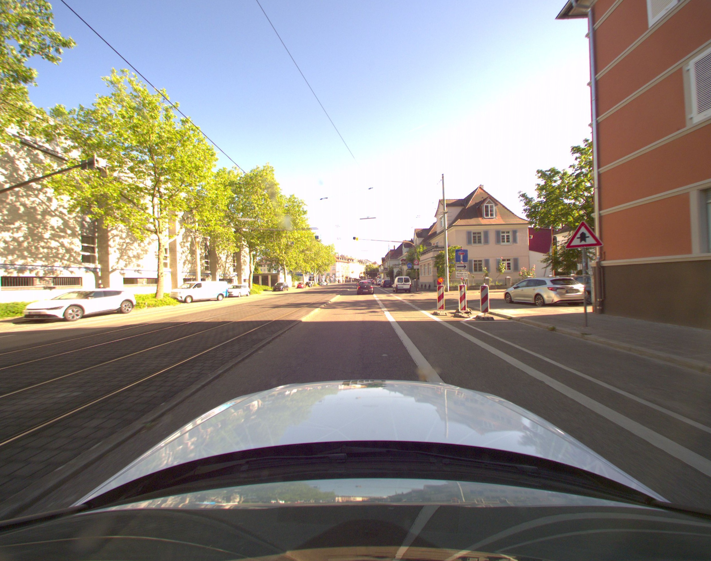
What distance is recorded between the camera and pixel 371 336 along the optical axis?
7.09 m

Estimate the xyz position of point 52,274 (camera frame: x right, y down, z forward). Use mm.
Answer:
(-20266, -272, 17490)

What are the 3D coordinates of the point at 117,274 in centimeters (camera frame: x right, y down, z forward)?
(-2015, -36, 2205)

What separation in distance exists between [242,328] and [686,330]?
37.6 feet

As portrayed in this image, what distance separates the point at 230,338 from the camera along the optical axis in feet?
22.4

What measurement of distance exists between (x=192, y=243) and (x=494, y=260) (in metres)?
35.3

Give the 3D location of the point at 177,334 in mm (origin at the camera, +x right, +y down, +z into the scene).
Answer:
(-5156, 1538, 7506)

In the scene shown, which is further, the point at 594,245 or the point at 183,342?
the point at 594,245

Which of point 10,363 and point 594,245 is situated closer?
point 10,363

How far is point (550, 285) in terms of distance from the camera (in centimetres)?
1219

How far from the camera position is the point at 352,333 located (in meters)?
7.47

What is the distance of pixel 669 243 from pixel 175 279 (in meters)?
35.0

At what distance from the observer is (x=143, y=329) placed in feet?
28.0

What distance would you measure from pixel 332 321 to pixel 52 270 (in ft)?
68.8

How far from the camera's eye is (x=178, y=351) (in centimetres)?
554

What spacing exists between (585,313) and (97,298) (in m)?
22.8

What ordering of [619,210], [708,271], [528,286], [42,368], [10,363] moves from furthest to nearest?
[528,286]
[619,210]
[708,271]
[10,363]
[42,368]

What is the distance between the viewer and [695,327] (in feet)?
21.2

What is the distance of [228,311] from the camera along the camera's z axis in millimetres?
13057

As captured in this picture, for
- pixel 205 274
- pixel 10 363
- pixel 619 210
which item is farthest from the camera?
pixel 205 274

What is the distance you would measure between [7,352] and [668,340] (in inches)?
570

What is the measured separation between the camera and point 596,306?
366 inches

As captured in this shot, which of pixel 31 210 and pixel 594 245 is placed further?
pixel 31 210
